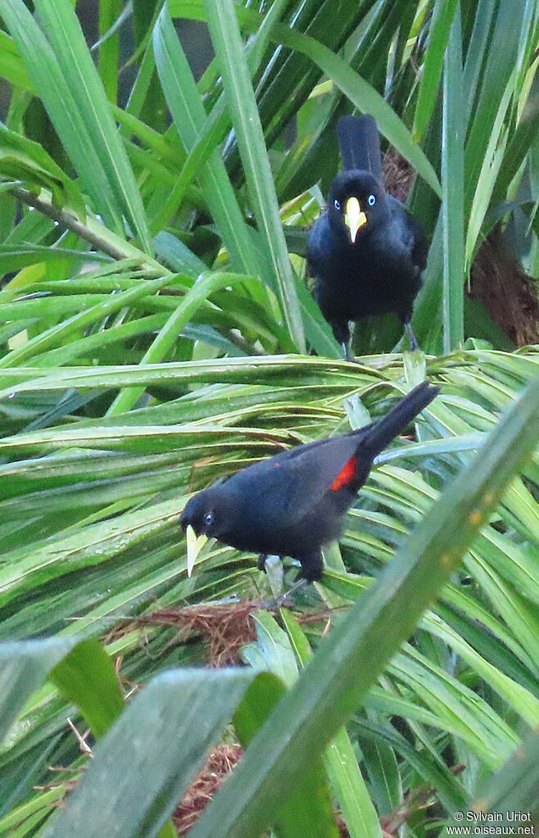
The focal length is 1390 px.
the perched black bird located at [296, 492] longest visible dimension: 0.2 metres
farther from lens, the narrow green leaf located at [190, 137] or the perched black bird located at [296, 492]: The narrow green leaf
